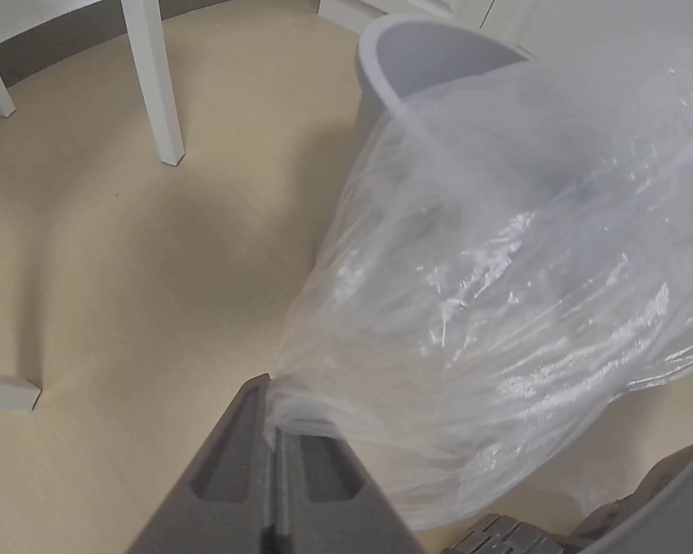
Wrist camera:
Q1. delta depth point (327, 88) vs point (159, 464)? Use centimeters.
A1. 26.4 centimeters

Q2. delta depth point (81, 157) vs point (162, 436)? Use centimeters.
A2. 6.3 centimeters

Q3. how far away is point (172, 442) from the camera in this shot
Use centimeters.
A3. 24.3 centimeters

Q4. Camera distance of point (61, 230)? Use centimeters.
A4. 26.6 centimeters

Q5. what is distance of point (21, 132) to the camera
Use centimeters.
A5. 27.9 centimeters

